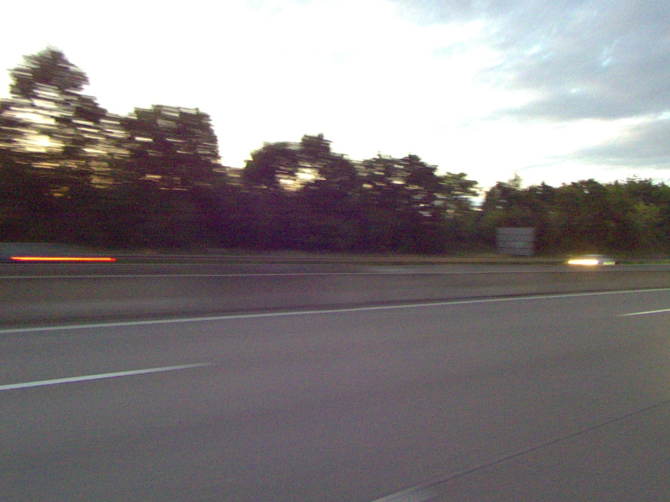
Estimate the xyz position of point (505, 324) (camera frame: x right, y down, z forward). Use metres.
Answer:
(3.56, 1.49, 9.71)

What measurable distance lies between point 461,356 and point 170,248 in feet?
105

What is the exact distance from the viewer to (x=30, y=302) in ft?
25.8

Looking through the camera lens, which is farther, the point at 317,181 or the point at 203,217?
the point at 317,181

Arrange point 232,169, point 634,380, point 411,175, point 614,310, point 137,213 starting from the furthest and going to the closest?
point 411,175, point 232,169, point 137,213, point 614,310, point 634,380

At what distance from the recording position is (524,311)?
12.1m

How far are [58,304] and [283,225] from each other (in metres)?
33.0

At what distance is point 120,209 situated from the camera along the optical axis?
33.2 metres

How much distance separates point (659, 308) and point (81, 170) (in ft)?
111

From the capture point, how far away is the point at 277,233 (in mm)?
40482

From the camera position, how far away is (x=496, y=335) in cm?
839

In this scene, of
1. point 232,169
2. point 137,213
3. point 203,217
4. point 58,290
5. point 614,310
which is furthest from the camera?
point 232,169

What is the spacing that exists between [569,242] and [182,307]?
237 feet

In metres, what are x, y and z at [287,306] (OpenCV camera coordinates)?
(-1.20, 1.32, 10.99)

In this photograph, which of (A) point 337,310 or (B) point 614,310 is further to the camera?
(B) point 614,310

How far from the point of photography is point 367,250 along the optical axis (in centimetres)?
4746

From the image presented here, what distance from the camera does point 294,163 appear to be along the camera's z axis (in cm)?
4173

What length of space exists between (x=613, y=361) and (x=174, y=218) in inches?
1285

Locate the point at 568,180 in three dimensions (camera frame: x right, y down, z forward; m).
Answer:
(38.44, -11.18, 77.66)

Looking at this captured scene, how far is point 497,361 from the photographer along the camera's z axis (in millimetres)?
6458

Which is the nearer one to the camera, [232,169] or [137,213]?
[137,213]

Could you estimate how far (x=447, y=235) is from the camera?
52810 millimetres

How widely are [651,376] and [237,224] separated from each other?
34415mm
